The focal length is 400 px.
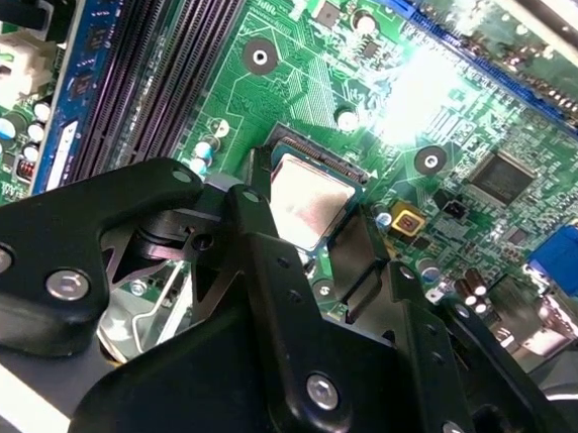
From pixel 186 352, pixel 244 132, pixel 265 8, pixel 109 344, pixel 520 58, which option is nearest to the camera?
pixel 186 352

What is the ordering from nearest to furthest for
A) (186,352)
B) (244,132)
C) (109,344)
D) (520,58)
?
(186,352) < (520,58) < (244,132) < (109,344)

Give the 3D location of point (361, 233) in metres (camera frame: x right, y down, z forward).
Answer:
(0.026, 0.006, 0.145)

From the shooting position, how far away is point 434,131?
15.1 centimetres

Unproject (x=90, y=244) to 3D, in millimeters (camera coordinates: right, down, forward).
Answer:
(-37, 5, 73)

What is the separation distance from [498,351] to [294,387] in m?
0.076

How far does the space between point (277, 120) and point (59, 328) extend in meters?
0.108

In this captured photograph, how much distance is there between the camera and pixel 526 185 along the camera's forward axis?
0.160 meters

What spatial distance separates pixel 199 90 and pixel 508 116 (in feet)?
0.370

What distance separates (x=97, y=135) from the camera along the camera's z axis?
0.474 feet

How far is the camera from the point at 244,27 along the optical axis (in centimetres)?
13.3

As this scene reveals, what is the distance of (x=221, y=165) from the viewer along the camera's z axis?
15.7 centimetres

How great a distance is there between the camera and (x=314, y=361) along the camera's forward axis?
0.222ft

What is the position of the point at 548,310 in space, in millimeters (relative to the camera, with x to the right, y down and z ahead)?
(110, 40, 171)

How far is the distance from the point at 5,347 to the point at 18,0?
0.315 ft

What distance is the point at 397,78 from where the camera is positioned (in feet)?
0.464

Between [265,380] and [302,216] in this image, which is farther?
[302,216]

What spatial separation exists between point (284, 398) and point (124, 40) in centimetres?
12.1

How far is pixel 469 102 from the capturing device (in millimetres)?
146

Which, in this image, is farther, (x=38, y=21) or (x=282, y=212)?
(x=282, y=212)

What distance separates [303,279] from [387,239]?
3.76 inches

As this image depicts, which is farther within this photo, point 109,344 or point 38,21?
point 109,344

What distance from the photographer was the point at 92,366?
0.064 m
